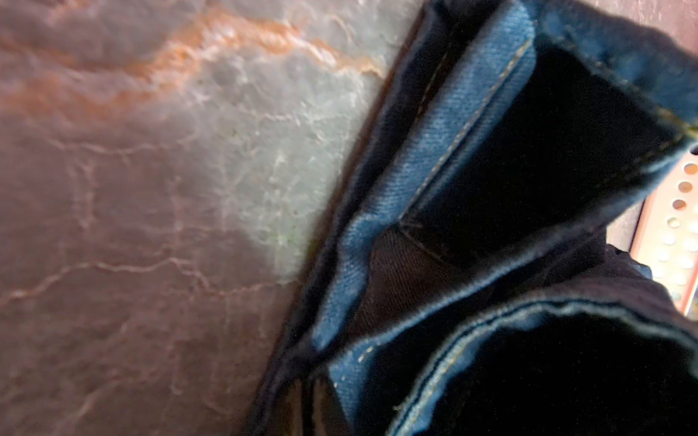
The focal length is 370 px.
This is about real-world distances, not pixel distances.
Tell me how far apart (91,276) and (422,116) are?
8.4 cm

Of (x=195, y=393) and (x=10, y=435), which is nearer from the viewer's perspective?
(x=10, y=435)

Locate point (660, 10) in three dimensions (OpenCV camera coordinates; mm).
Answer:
(196, -125, 249)

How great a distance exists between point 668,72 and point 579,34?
17 mm

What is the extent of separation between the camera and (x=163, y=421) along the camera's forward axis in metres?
0.079

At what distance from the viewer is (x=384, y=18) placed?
9.1 centimetres

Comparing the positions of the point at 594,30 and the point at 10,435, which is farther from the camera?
the point at 594,30

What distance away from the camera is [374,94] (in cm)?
9.6

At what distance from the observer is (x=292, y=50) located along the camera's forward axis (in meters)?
0.075

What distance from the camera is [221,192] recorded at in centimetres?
7.3

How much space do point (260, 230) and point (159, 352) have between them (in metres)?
0.031

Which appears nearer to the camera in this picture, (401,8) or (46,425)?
(46,425)

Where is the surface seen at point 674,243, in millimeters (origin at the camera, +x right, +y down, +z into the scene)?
(282, 19, 359)

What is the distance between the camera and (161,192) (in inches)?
2.54

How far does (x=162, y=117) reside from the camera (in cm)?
6.1

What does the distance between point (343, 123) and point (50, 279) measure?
67 mm

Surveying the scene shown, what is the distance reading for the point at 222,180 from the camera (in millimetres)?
72

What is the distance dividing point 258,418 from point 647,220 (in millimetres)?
403

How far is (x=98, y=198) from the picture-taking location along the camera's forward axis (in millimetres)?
57

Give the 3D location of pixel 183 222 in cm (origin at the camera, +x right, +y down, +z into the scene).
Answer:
(-3.3, 0.1, 6.9)

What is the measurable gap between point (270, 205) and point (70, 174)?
0.129 ft
